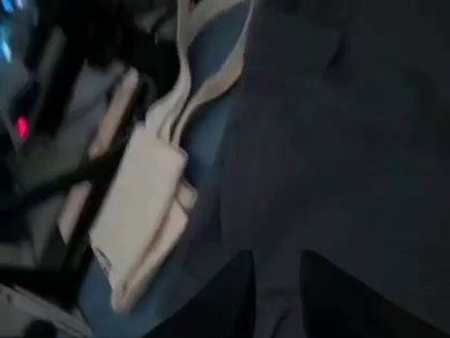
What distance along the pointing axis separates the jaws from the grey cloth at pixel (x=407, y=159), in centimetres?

Along where the gripper points, the separation between its tips and the grey cloth at pixel (x=407, y=159) is 13.2 cm.

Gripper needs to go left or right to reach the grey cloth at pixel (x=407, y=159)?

The side of the gripper that the grey cloth at pixel (x=407, y=159) is on is the right.

